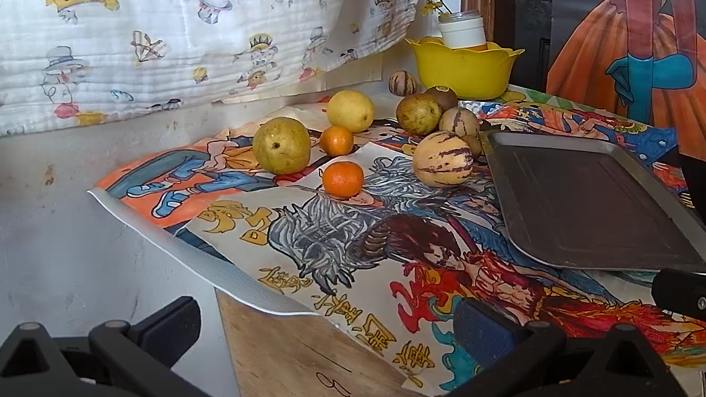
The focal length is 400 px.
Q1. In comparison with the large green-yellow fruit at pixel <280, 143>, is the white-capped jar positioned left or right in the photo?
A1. right

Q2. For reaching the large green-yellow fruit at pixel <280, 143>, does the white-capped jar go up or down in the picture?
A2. down

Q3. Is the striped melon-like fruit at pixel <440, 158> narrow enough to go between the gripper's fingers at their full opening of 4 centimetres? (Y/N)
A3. N

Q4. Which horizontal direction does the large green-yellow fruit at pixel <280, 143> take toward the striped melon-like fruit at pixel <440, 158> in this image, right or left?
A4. right

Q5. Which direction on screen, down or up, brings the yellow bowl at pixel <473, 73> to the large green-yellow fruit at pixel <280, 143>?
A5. down

